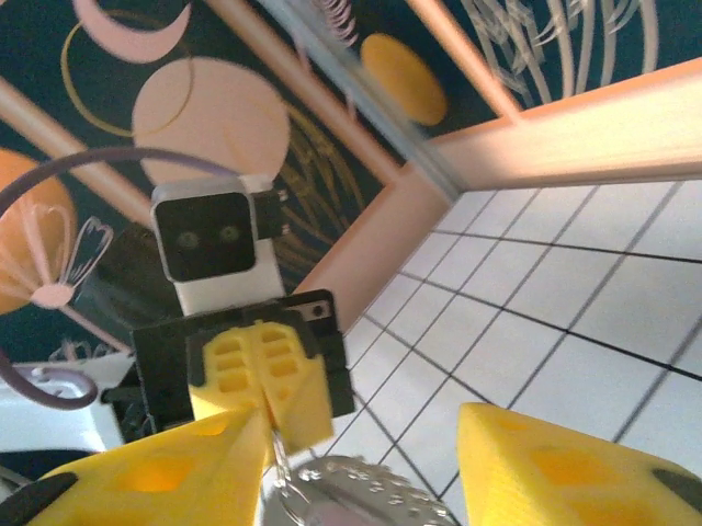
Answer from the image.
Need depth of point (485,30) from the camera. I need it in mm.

About 498 millimetres.

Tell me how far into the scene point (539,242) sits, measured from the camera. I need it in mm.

About 545 millimetres.

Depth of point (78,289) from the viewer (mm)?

About 699 millimetres.

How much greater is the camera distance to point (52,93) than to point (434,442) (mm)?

About 203 millimetres.

